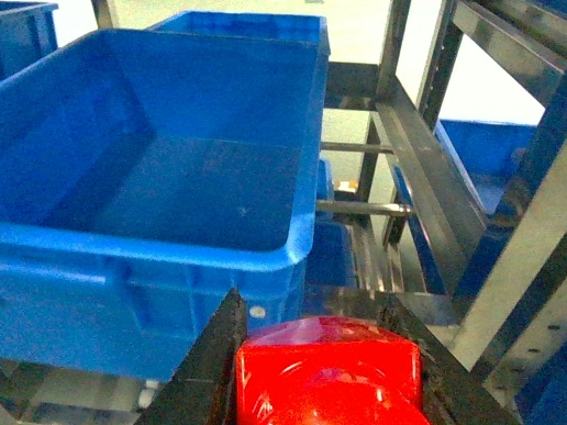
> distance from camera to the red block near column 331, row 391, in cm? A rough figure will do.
7 cm
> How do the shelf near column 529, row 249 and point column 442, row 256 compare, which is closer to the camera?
The shelf near column 529, row 249
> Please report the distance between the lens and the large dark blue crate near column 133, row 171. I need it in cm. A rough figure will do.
61 cm
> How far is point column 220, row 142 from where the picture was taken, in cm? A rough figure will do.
68 cm
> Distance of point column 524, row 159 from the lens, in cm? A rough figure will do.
33 cm
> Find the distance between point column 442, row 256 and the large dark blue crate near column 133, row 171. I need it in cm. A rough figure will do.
42 cm
